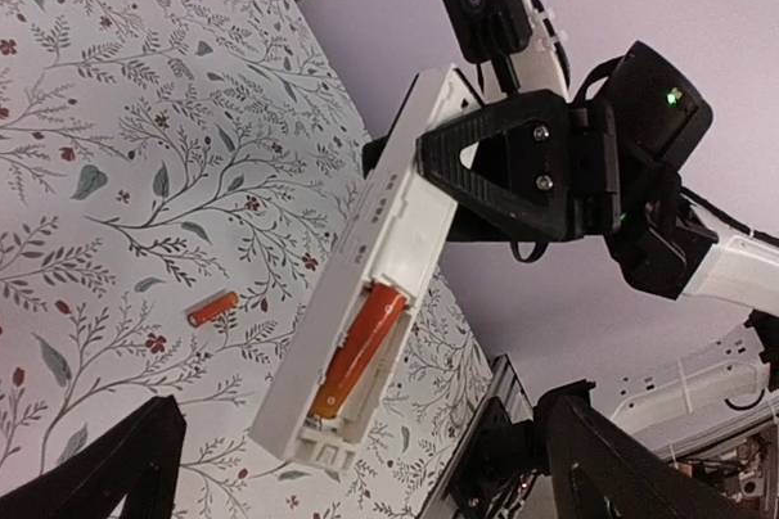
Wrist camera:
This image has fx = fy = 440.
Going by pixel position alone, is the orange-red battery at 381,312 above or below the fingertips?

above

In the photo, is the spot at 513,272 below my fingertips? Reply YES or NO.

NO

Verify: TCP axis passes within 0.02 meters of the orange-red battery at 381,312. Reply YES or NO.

YES

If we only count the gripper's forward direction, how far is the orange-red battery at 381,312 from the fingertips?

about 0.036 meters

